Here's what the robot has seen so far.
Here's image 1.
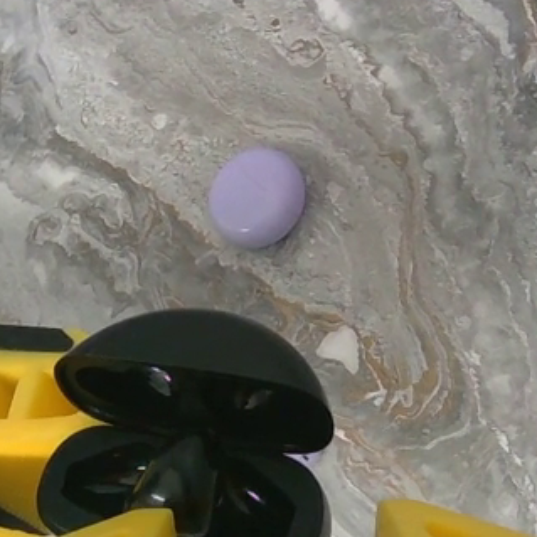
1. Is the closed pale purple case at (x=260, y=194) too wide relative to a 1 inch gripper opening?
Yes.
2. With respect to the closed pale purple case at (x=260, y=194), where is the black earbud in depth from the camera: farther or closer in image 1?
Closer.
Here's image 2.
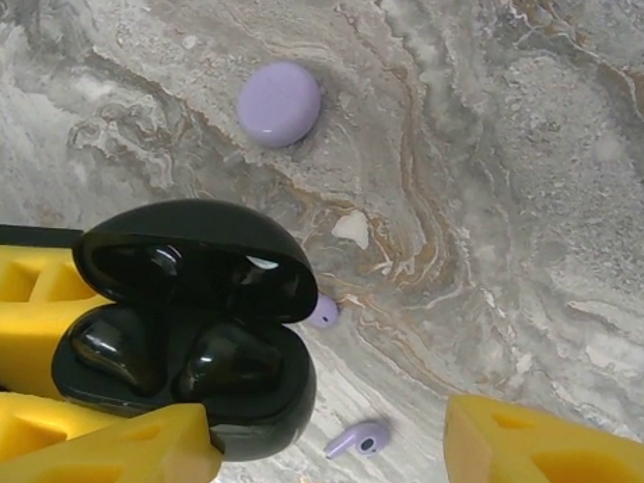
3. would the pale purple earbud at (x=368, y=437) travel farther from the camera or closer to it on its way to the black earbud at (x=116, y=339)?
Closer.
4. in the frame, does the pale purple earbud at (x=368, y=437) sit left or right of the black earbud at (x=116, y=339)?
Right.
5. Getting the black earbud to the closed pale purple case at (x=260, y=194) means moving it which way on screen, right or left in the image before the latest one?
Right.
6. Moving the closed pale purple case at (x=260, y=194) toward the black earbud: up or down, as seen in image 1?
Down.
